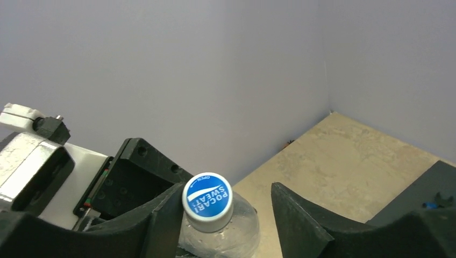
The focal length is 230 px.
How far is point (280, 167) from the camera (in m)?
0.782
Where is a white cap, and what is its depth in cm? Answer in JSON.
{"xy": [208, 192], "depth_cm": 14.3}
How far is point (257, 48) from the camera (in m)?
0.655
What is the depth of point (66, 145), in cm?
17.0
